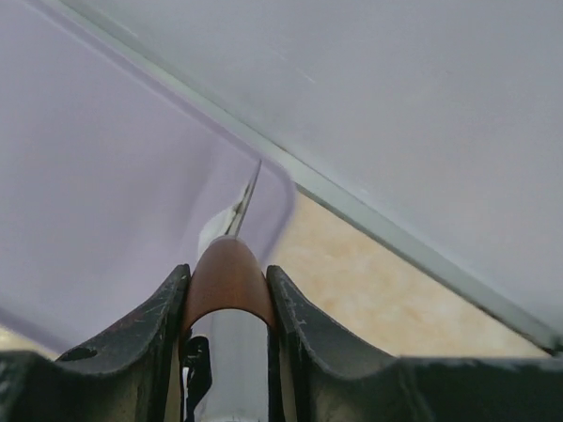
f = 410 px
Estimate the real-world distance between the point at <130, 125> and the point at <254, 226>. Give it in inches.
Roughly 5.3 in.
depth of the point at <555, 297>
Give it in inches.
Looks like 17.2 in.
What's the length of the vector from the point at <183, 247> to the point at <214, 178> in inches?
About 2.6 in apart.
What's the as-the-crow-flies distance from the point at <42, 328> to the point at <555, 297> in inches?
18.9 in
